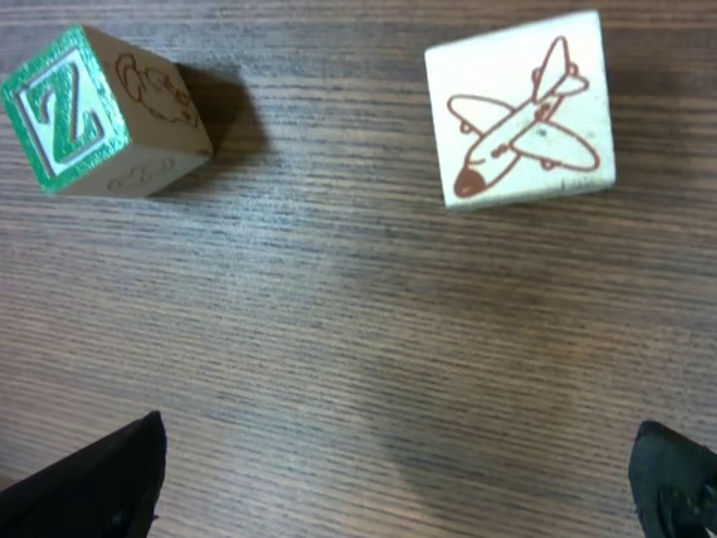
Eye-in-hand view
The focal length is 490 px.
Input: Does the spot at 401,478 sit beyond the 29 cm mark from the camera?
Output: nope
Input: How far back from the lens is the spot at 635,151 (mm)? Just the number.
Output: 102
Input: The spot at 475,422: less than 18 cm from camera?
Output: yep
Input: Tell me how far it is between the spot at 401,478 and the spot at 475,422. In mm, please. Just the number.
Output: 28
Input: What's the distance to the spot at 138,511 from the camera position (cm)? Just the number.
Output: 9.0
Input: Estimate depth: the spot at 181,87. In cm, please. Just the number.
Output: 13.6
